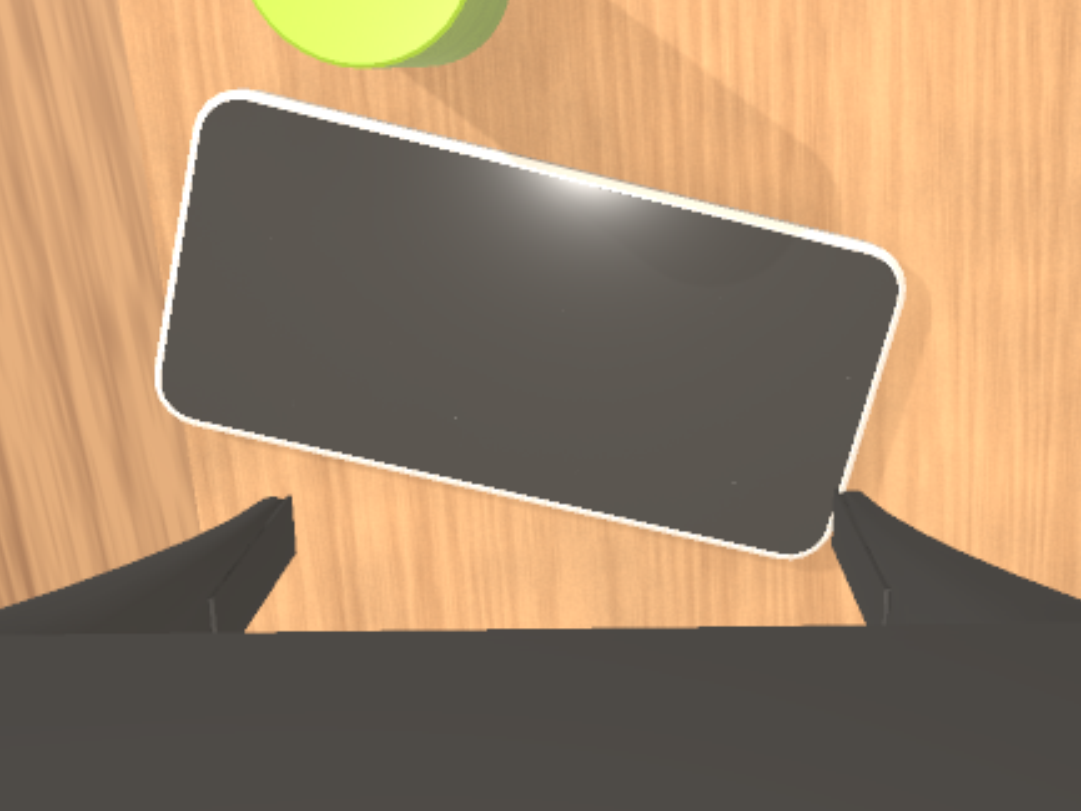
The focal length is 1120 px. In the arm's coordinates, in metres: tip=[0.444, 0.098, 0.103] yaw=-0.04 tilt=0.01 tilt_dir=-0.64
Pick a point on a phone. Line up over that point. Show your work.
Phone: at (520, 325)
Going straight down, the gripper lands at: (582, 352)
Offset right in the image ≈ -0.013 m
Offset up in the image ≈ 0.006 m
Image right, in the arm's axes = (cos(yaw), sin(yaw)) = (cos(-0.04), sin(-0.04)) = (0.999, -0.040)
Image up, in the arm's axes = (-sin(yaw), cos(yaw)) = (0.040, 0.999)
Move = offset right * image right + offset up * image up = -0.013 * (0.999, -0.040) + 0.006 * (0.040, 0.999) = (-0.013, 0.007) m
New position = tip + move = (0.444, 0.098) + (-0.013, 0.007) = (0.431, 0.105) m
Distance to move = sqrt((-0.013)^2 + 0.007^2) = 0.015 m
Lined up before the move (within 0.02 m)? 0.015 < 0.02, so yes
